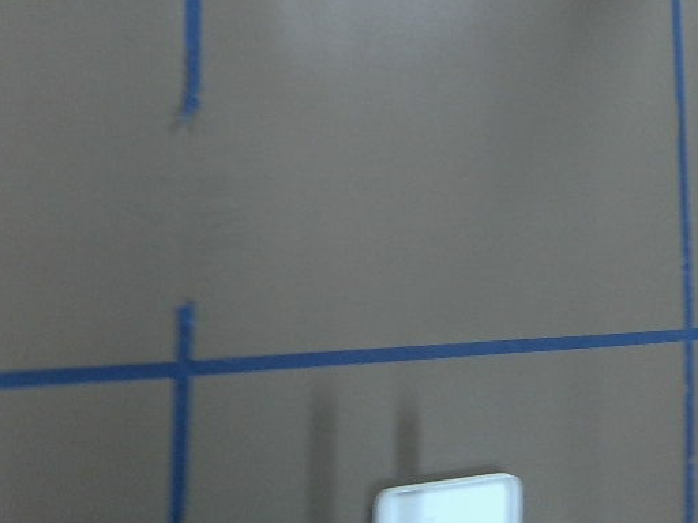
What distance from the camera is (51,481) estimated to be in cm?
36.8

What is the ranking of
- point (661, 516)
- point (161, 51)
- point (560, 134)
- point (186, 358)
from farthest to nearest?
point (661, 516) → point (560, 134) → point (186, 358) → point (161, 51)

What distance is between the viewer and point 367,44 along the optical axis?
1.287 feet

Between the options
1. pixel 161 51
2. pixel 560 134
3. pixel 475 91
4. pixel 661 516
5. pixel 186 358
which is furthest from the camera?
pixel 661 516

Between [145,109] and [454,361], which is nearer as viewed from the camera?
[145,109]

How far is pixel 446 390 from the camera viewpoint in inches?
17.77

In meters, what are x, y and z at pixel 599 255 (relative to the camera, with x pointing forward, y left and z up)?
(0.527, -0.209, 0.005)

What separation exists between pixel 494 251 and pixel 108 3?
308 mm

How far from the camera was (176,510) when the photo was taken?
0.40 meters

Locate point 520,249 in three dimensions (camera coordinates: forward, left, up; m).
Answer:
(0.491, -0.133, 0.009)

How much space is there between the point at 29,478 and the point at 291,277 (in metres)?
0.19

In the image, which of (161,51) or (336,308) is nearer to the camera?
(161,51)

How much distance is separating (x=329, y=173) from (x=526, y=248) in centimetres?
18.1

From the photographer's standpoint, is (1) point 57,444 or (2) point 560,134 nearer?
(1) point 57,444

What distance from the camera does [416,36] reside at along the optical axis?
40.4cm

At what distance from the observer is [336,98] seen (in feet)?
1.29

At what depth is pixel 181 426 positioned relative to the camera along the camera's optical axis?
1.286 ft

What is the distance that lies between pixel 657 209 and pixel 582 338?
0.471 feet

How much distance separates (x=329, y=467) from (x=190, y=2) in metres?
0.30

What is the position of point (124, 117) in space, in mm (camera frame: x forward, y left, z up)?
(349, 123, 79)

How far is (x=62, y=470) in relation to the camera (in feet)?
1.21

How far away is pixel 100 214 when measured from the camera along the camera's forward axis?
0.36 m
